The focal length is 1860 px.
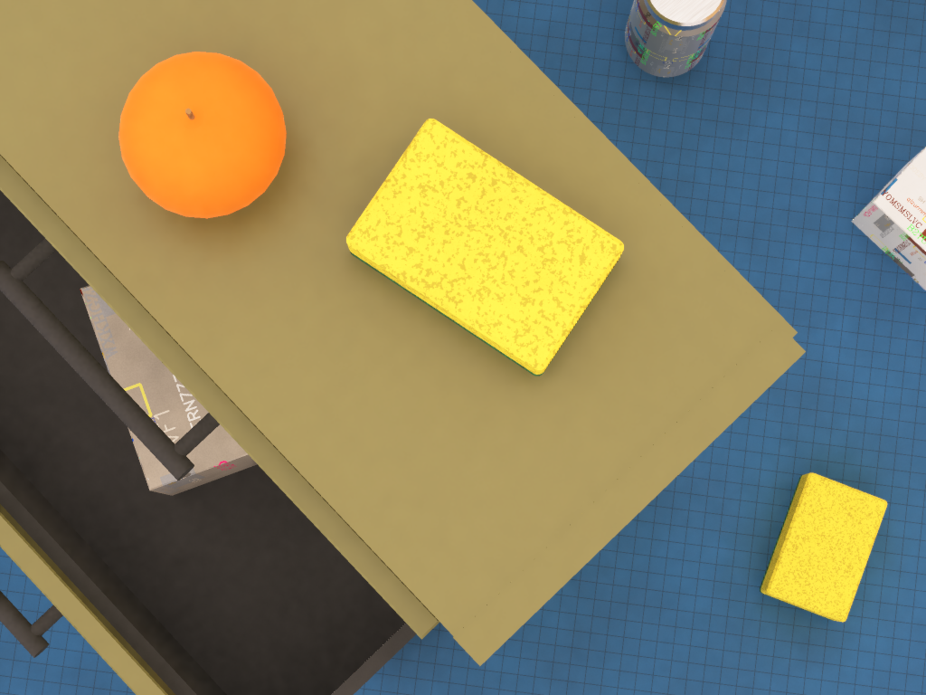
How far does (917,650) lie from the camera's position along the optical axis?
143.8cm

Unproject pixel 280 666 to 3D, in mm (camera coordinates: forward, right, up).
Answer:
(1055, -104, -181)

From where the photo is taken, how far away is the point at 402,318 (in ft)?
2.736

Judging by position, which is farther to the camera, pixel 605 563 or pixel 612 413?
pixel 605 563

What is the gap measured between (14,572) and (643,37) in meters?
0.638

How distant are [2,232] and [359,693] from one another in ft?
1.708

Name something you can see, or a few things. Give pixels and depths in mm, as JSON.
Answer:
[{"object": "sponge", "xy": [484, 246], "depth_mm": 808}]

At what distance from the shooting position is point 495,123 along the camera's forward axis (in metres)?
0.844

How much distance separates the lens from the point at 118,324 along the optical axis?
0.999 m

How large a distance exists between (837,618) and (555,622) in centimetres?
21.5

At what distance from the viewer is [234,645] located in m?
1.056

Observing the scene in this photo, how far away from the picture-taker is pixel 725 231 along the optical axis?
4.841ft

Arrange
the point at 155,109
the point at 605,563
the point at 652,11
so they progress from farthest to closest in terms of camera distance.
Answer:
the point at 605,563 > the point at 652,11 > the point at 155,109

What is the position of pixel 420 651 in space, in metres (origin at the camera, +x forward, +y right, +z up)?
(1.438, -0.033, -0.235)

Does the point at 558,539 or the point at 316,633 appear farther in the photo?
the point at 316,633

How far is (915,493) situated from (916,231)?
0.210 m

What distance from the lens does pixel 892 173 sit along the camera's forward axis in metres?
1.481

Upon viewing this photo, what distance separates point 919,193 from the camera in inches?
55.01
